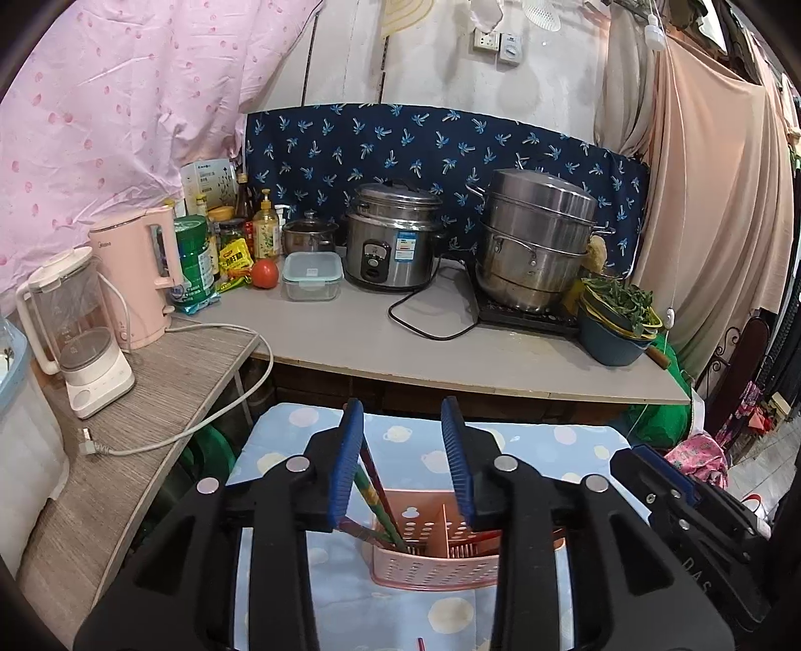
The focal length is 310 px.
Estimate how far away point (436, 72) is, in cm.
79.2
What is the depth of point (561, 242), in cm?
59.6
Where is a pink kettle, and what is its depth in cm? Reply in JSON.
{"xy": [148, 308], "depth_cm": 43.2}
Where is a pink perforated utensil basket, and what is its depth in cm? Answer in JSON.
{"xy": [438, 523], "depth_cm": 25.0}
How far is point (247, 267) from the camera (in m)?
0.76
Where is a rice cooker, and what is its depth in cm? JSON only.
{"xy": [396, 234], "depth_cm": 70.8}
